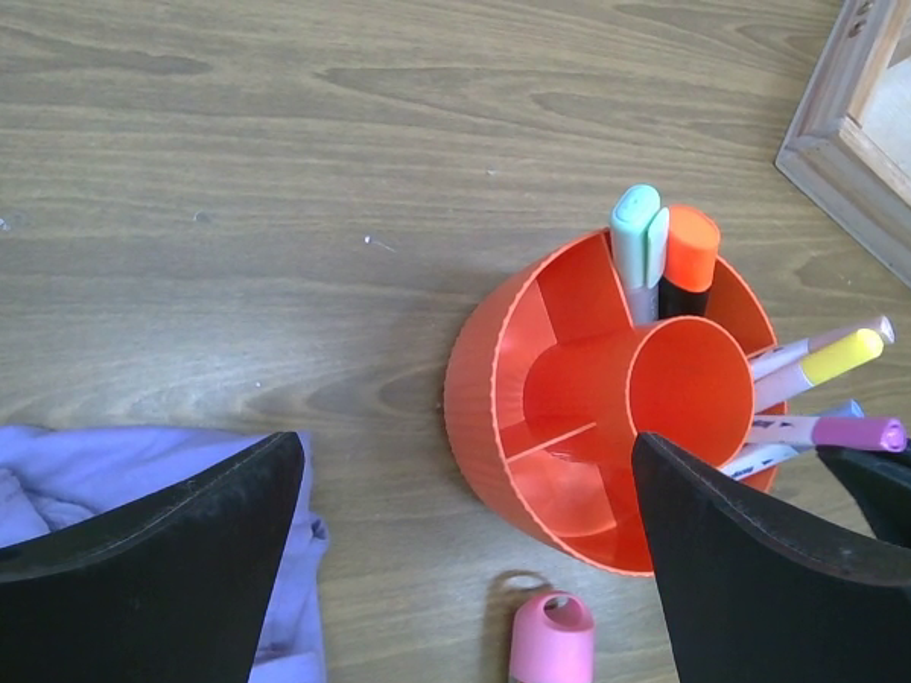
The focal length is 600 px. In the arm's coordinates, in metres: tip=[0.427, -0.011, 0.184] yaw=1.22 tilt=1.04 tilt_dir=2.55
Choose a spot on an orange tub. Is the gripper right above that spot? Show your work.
Orange tub: pixel (555, 384)
Going straight down, the gripper lands at: (360, 445)
Error right in the picture ~ 0.079 m
Error up in the picture ~ 0.028 m
Picture right, in the arm's axes = (cos(yaw), sin(yaw)) = (cos(1.22), sin(1.22)) = (0.344, 0.939)
Picture up, in the arm's axes = (-sin(yaw), cos(yaw)) = (-0.939, 0.344)
Move = error right * picture right + error up * picture up = 0.079 * (0.344, 0.939) + 0.028 * (-0.939, 0.344) = (0.001, 0.084) m
New position = tip + move = (0.427, -0.011) + (0.001, 0.084) = (0.428, 0.073) m
Distance to move = sqrt(0.001**2 + 0.084**2) = 0.084 m
Lined up (within 0.02 m)? 0.084 >= 0.02, so no
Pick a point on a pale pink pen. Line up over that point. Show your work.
Pale pink pen: pixel (788, 353)
Going straight down, the gripper lands at: (360, 445)
Error right in the picture ~ 0.165 m
Error up in the picture ~ 0.038 m
Picture right, in the arm's axes = (cos(yaw), sin(yaw)) = (cos(1.22), sin(1.22)) = (0.344, 0.939)
Picture up, in the arm's axes = (-sin(yaw), cos(yaw)) = (-0.939, 0.344)
Move = error right * picture right + error up * picture up = 0.165 * (0.344, 0.939) + 0.038 * (-0.939, 0.344) = (0.021, 0.168) m
New position = tip + move = (0.427, -0.011) + (0.021, 0.168) = (0.448, 0.157) m
Distance to move = sqrt(0.021**2 + 0.168**2) = 0.169 m
Lined up to begin with (within 0.02 m)? 0.169 >= 0.02, so no
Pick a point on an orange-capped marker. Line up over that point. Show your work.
Orange-capped marker: pixel (694, 235)
Going straight down, the gripper lands at: (360, 445)
Error right in the picture ~ 0.110 m
Error up in the picture ~ 0.082 m
Picture right, in the arm's axes = (cos(yaw), sin(yaw)) = (cos(1.22), sin(1.22)) = (0.344, 0.939)
Picture up, in the arm's axes = (-sin(yaw), cos(yaw)) = (-0.939, 0.344)
Move = error right * picture right + error up * picture up = 0.110 * (0.344, 0.939) + 0.082 * (-0.939, 0.344) = (-0.039, 0.131) m
New position = tip + move = (0.427, -0.011) + (-0.039, 0.131) = (0.388, 0.120) m
Distance to move = sqrt((-0.039)**2 + 0.131**2) = 0.137 m
Lined up to begin with (within 0.02 m)? 0.137 >= 0.02, so no
